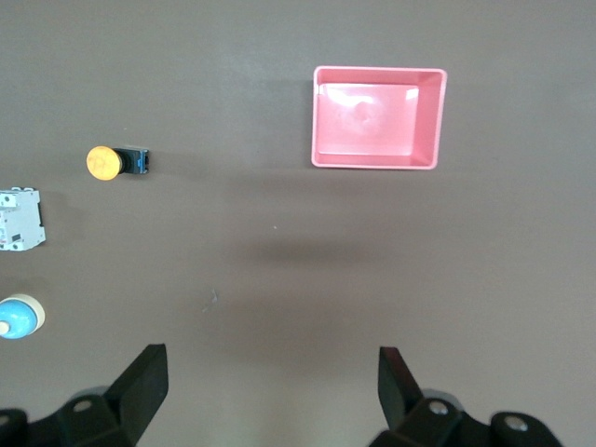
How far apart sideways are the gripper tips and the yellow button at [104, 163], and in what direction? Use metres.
0.210 left
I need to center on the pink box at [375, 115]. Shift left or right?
right
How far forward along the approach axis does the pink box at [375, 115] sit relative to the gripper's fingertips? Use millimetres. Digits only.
326
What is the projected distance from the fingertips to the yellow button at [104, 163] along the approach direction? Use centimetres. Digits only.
26.0
